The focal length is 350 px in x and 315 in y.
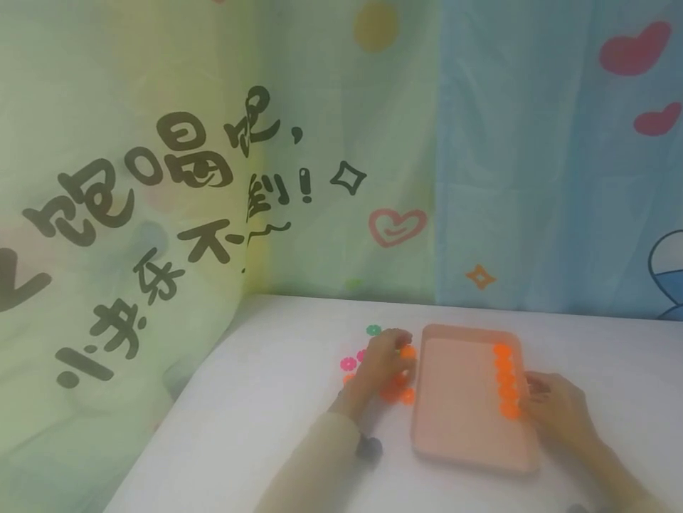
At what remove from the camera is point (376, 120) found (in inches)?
23.02

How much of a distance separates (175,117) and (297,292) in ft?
1.725

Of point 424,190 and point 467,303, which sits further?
point 467,303

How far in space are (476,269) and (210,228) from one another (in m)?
0.522

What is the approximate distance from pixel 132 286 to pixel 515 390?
0.665m

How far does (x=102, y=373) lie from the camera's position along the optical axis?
1.714 feet

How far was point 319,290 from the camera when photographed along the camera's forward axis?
901 millimetres

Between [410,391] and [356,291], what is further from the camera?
[356,291]

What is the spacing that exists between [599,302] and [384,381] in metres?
0.512

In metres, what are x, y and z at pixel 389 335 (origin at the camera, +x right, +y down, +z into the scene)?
(0.084, 0.153, 0.611)

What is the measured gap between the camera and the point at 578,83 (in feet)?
1.479

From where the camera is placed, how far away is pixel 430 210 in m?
0.679

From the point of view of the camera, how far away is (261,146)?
65.8 cm

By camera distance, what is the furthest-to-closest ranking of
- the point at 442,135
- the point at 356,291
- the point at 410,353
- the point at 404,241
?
the point at 356,291
the point at 404,241
the point at 410,353
the point at 442,135

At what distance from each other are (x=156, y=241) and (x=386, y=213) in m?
0.412

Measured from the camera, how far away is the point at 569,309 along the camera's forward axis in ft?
2.461

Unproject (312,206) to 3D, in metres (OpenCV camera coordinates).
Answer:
(-0.058, -0.113, 0.728)

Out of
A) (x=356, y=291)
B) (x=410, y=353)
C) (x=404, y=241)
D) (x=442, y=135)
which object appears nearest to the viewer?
(x=442, y=135)

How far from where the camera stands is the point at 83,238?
1.554 feet

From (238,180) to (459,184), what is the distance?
383 millimetres

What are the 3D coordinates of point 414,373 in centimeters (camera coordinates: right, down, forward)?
(13.4, 23.8, 63.4)

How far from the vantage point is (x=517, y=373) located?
62.3 centimetres

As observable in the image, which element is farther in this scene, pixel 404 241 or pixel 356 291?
pixel 356 291
